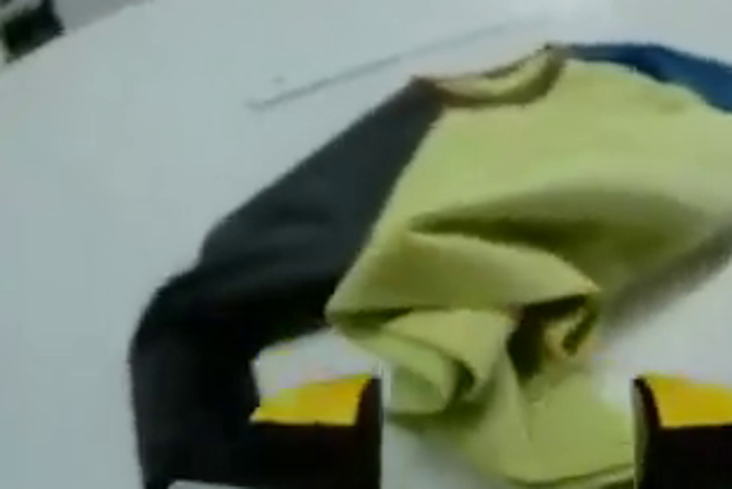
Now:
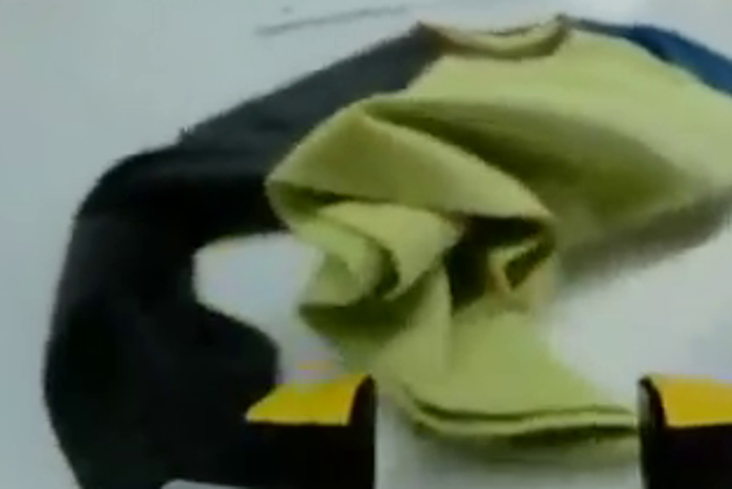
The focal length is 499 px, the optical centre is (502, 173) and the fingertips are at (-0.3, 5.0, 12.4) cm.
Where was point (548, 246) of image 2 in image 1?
[595, 312]
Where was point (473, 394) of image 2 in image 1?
[554, 461]
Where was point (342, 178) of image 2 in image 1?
[399, 295]
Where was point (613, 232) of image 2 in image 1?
[645, 275]
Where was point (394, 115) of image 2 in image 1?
[434, 225]
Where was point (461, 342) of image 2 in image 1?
[534, 416]
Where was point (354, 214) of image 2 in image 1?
[416, 324]
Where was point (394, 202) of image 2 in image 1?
[450, 307]
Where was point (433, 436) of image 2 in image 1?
out of view
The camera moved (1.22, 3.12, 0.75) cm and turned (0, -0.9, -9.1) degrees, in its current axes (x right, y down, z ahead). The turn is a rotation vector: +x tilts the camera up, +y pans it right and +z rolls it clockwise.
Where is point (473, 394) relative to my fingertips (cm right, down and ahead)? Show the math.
Same point in image 1: (554, 461)
Lens distortion: too large to triangulate
Depth ~ 13.8 cm
Right of the camera ~ -0.9 cm
Down from the camera ~ 6.6 cm
Offset = (right, down, depth) - fingertips = (-0.9, 6.6, 13.8) - (-0.3, 5.0, 12.4) = (-0.6, 1.6, 1.4) cm
Would the fingertips close on that exact spot? maybe
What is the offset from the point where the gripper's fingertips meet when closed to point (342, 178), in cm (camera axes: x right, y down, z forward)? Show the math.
Same point in image 1: (399, 295)
Lens distortion: small
Corrected for the turn = (399, 295) rotated by (0, 0.9, 9.1) degrees = (389, 277)
Shift in y = 277 - 178 = 99 px
Pixels from centre = 277 - 173 = 104 px
Depth = (focal length * move down - pixels from centre * move ahead) / shift = (499 * 3.12 - 104 * 0.75) / 99 = (1556.88 - 78) / 99 = 1478.88 / 99 = 14.9 cm
Right of the camera ~ -5.0 cm
Down from the camera ~ 0.2 cm
Offset = (right, down, depth) - fingertips = (-5.0, 0.2, 14.9) - (-0.3, 5.0, 12.4) = (-4.7, -4.8, 2.5) cm
Would the fingertips close on that exact spot? no
